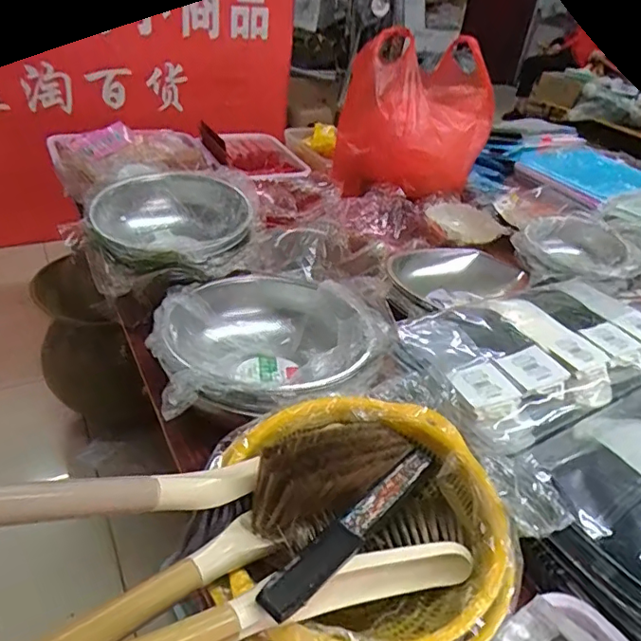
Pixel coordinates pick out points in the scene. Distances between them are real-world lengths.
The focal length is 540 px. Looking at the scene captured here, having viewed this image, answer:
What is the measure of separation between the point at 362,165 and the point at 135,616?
104.8cm

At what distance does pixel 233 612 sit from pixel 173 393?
0.921 feet

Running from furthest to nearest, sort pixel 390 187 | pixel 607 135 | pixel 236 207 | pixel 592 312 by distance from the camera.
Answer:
pixel 607 135, pixel 390 187, pixel 236 207, pixel 592 312

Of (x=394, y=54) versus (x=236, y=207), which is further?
(x=394, y=54)

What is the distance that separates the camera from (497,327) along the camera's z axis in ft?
2.39

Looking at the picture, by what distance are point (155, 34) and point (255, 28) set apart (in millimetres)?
378

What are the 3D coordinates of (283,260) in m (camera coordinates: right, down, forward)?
(-0.069, -0.114, 1.026)

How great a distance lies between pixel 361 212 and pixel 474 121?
1.119 ft

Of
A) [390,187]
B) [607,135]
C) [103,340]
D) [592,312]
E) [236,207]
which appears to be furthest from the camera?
[607,135]

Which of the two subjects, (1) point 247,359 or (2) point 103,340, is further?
(2) point 103,340

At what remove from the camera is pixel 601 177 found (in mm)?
1487

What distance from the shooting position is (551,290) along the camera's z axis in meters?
0.84

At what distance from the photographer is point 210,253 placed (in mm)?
820

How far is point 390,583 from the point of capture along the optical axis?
450mm

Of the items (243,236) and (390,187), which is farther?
(390,187)

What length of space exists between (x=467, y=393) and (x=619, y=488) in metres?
0.17

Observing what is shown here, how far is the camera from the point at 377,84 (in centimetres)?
118.8

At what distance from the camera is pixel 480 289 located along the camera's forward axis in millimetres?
1097

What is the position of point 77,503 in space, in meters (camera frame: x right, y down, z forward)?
(-0.157, 0.118, 0.349)

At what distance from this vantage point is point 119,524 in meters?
1.21

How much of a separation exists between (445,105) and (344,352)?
0.75 metres

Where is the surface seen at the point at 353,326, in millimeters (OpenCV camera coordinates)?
(45, 8, 742)

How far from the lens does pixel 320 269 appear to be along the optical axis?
1.06 metres
